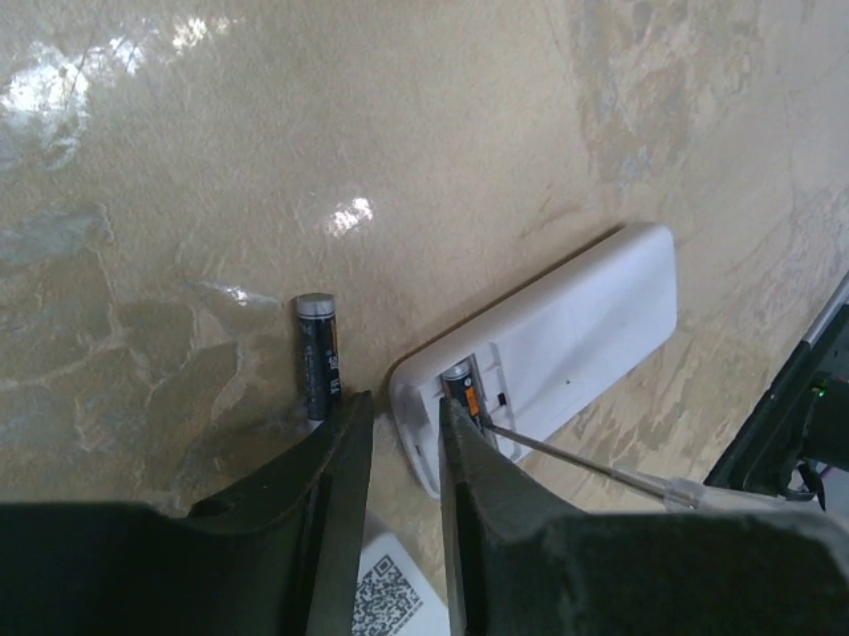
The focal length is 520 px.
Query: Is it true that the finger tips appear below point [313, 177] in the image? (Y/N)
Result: Y.
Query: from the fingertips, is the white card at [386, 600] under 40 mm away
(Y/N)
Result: N.
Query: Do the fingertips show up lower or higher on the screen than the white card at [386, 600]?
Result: Higher.
